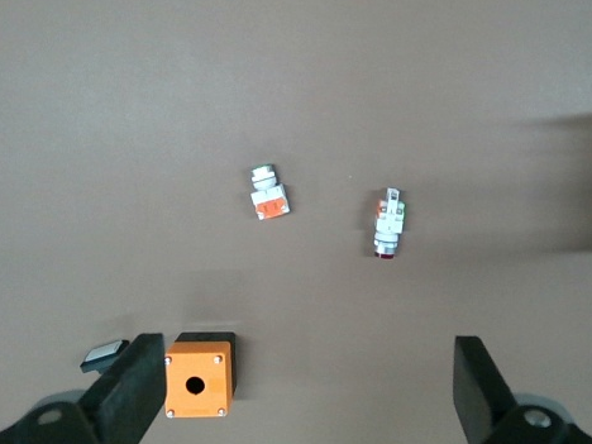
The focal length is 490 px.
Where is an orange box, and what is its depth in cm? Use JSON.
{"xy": [200, 362], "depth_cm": 56.0}
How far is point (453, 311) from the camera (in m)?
0.63
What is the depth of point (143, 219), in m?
0.60
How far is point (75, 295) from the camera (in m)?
0.61
